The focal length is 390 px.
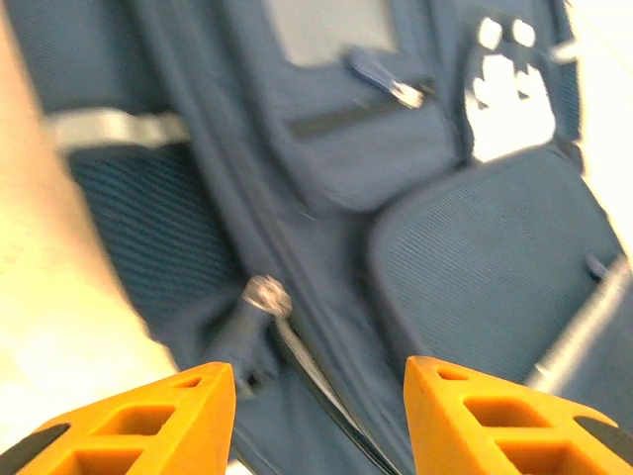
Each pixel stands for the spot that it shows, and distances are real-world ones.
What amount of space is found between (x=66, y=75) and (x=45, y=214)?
6.0cm

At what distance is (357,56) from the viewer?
0.18 metres

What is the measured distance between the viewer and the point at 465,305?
6.99 inches

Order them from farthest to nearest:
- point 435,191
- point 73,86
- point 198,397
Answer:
1. point 435,191
2. point 73,86
3. point 198,397

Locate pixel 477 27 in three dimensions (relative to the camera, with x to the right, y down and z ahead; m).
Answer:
(0.102, -0.129, 0.236)

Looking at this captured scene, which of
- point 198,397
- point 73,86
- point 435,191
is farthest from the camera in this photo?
point 435,191

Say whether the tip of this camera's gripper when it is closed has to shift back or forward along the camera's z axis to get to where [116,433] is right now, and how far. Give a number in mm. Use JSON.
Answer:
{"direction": "back", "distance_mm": 25}

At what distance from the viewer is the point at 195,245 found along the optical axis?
0.15 m

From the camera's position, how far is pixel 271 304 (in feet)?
0.47

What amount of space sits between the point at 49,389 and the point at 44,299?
0.04m

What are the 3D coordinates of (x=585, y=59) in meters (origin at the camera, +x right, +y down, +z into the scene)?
(0.361, -0.232, 0.505)

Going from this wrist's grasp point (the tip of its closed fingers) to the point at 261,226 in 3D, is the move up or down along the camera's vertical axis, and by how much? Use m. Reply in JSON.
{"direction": "up", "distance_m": 0.038}

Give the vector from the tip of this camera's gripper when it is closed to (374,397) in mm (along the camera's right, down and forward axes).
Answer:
(23, 28, 55)

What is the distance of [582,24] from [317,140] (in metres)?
0.56

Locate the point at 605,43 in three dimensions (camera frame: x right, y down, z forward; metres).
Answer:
(0.427, -0.279, 0.556)

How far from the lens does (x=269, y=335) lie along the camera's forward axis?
15.1 cm

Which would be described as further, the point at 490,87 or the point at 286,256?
the point at 490,87

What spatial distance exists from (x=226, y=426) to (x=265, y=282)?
0.208ft

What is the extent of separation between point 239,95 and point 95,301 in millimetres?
105

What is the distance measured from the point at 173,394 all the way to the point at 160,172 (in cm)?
9.2

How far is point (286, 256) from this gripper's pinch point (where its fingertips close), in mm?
61

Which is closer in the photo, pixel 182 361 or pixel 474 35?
pixel 182 361

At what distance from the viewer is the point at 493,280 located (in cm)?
19.3

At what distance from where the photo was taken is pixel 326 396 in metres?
0.15

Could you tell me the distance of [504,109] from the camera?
24.7 centimetres

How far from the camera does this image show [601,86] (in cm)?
52.7

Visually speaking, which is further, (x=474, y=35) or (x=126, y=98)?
(x=474, y=35)
